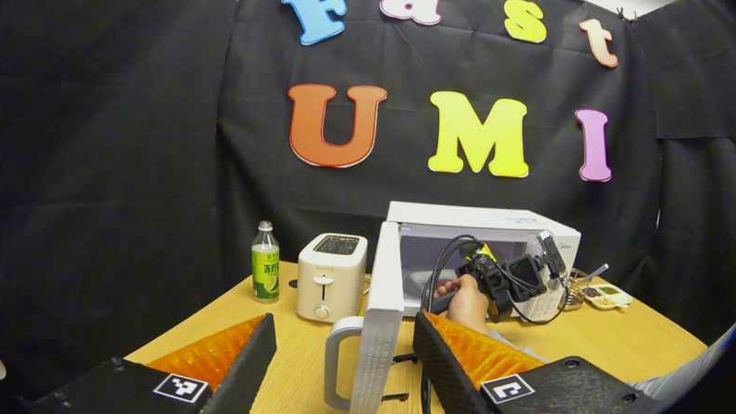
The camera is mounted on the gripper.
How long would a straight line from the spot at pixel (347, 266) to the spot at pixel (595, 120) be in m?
Roughly 1.034 m
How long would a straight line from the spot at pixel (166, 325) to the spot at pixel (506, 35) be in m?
Roughly 1.629 m
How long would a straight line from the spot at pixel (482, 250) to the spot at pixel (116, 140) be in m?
Roughly 0.876 m
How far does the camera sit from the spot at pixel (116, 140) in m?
Roughly 0.535 m
